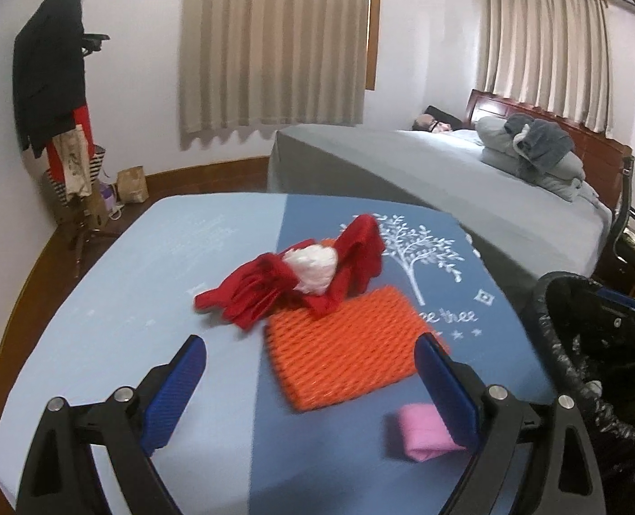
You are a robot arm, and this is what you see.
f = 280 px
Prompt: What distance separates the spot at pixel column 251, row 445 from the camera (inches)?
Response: 6.2 inches

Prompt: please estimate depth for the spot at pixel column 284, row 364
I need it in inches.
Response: 7.8 inches

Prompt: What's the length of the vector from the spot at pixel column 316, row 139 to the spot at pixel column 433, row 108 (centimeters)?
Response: 205.3 centimeters

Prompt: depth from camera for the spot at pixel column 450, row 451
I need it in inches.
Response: 6.0 inches

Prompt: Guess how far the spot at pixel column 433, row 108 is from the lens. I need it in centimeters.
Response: 252.9 centimeters

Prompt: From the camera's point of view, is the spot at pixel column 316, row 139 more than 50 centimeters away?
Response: yes

